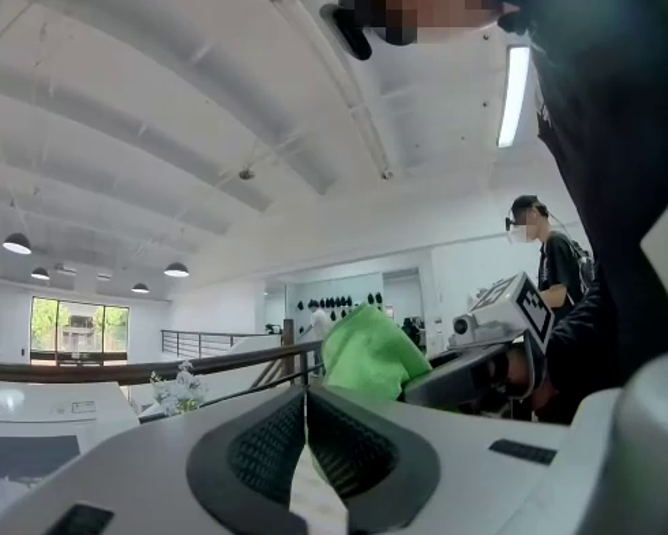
Report the point-to-point distance between the point at (473,152) and the point at (236,313).
[1] 8.9 metres [2] 14.4 metres [3] 3.4 metres [4] 5.5 metres
4
Has the point at (236,313) got more than 10 metres of space between it and the camera?
[1] Yes [2] No
2
Estimate depth: the point at (117,328).
[1] 2.1 metres [2] 4.0 metres
2
Work out how far the point at (117,328) is from the point at (158,275).
[1] 1.4 metres [2] 2.1 metres [3] 3.2 metres [4] 0.9 metres
2
Depth to the point at (149,214), please.
[1] 1.8 metres [2] 3.3 metres [3] 6.1 metres [4] 0.9 metres
2
What's the camera depth reading for the point at (443,275)?
[1] 2.1 metres [2] 4.4 metres [3] 3.1 metres [4] 6.4 metres
3
